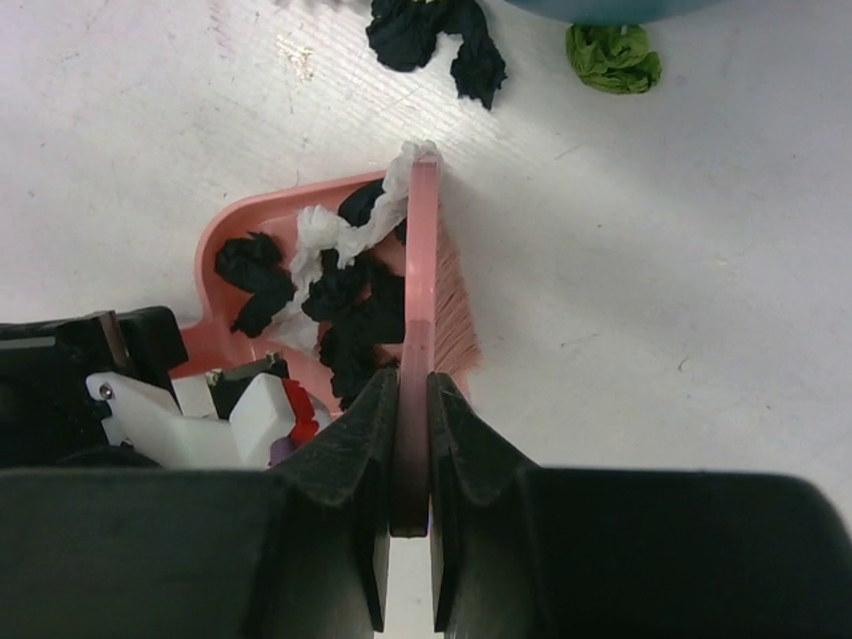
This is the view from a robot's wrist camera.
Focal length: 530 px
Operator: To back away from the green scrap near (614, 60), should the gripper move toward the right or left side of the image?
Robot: left
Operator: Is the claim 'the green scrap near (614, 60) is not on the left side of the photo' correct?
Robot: yes
